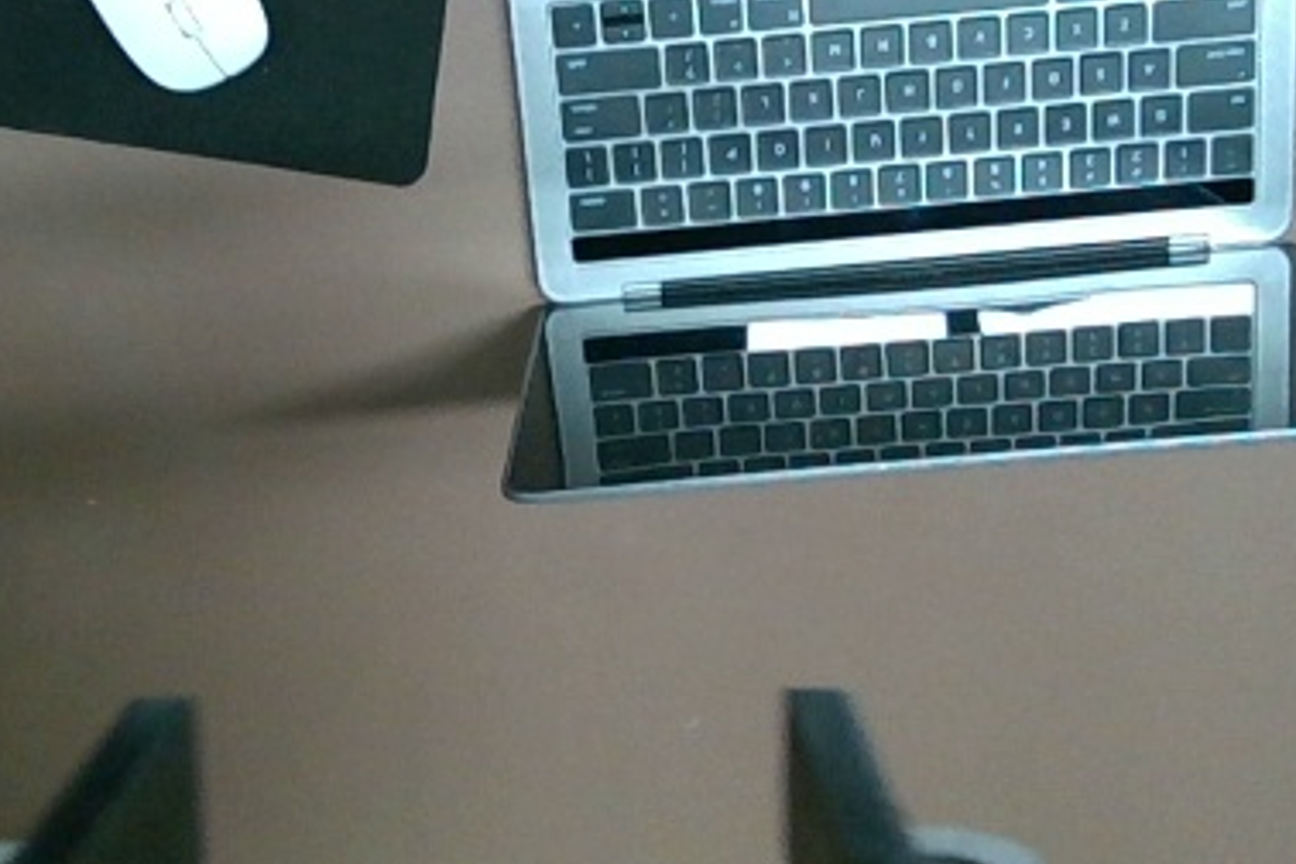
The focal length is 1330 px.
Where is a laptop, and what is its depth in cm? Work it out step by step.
Pixel: (903, 15)
Endpoints: (521, 125), (1292, 53)
Size in pixels = sqrt((1292 - 521)^2 + (125 - 53)^2) = 774 px
Real size ≈ 30.2 cm
Depth = focal length * real size / size in pixels = 1330 * 30.2 / 774 = 51.9 cm
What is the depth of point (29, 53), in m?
0.523
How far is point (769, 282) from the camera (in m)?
0.538
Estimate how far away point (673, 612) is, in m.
0.576
